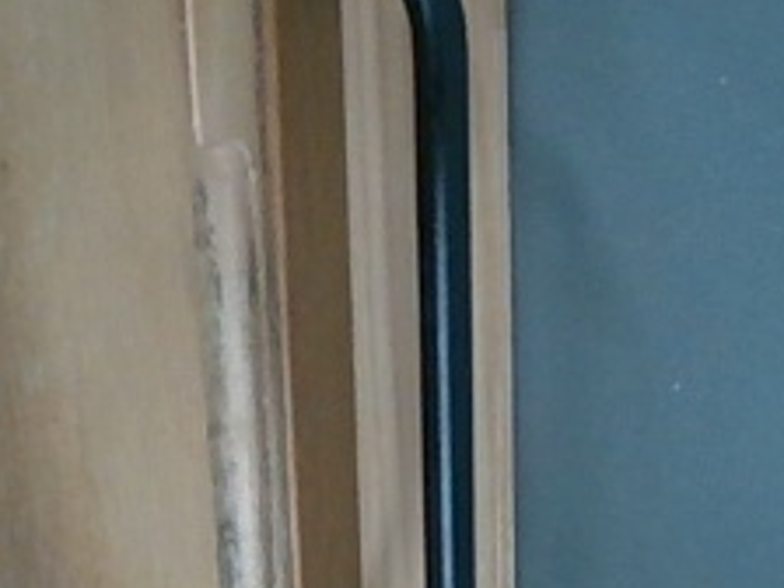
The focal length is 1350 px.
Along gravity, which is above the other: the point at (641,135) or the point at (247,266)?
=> The point at (247,266).
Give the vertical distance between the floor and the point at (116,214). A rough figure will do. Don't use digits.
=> Twenty centimetres.
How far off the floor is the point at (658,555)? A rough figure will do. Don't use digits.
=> Zero centimetres.
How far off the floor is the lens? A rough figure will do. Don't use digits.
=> Thirty-seven centimetres.
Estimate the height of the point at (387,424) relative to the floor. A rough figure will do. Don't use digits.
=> Ten centimetres.
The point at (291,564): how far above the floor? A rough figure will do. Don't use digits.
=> Fifteen centimetres.
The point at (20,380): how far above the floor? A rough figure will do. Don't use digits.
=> Twenty-two centimetres.
